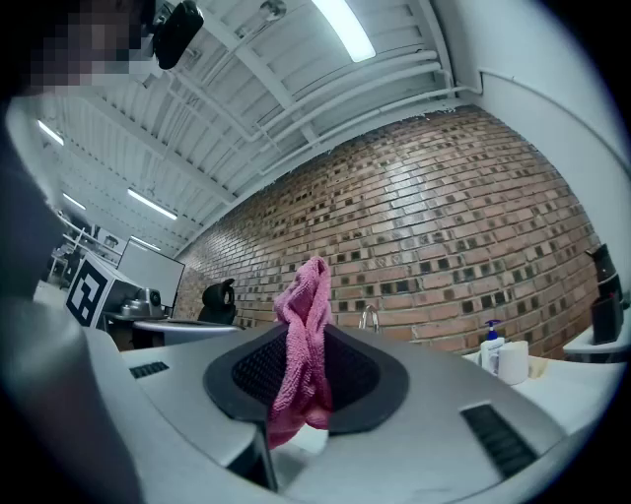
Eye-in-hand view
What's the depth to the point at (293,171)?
About 1454 mm
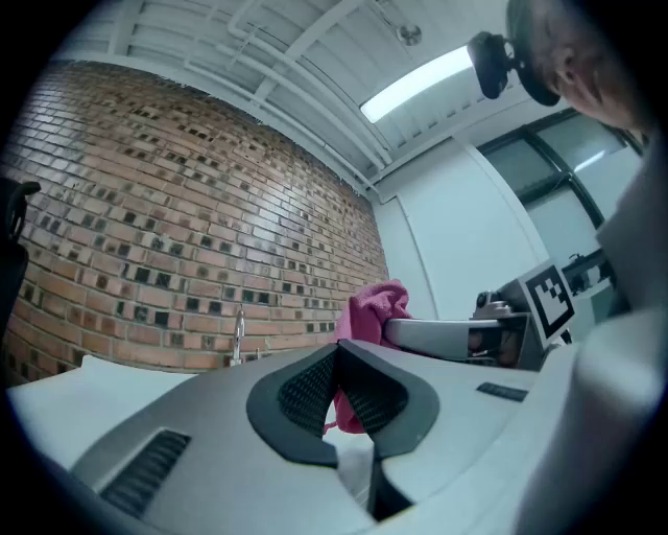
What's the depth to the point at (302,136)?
About 1265 mm
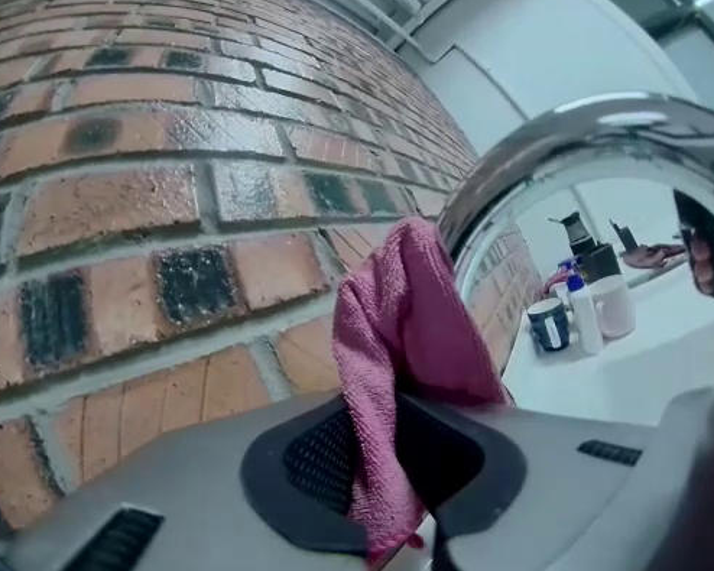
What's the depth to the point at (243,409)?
About 98 mm
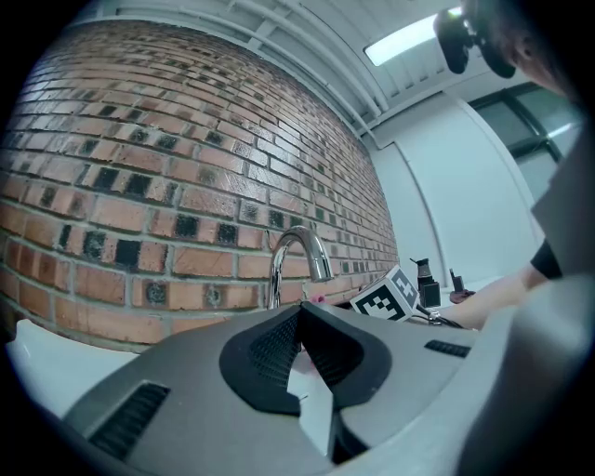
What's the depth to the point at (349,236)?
About 596 mm
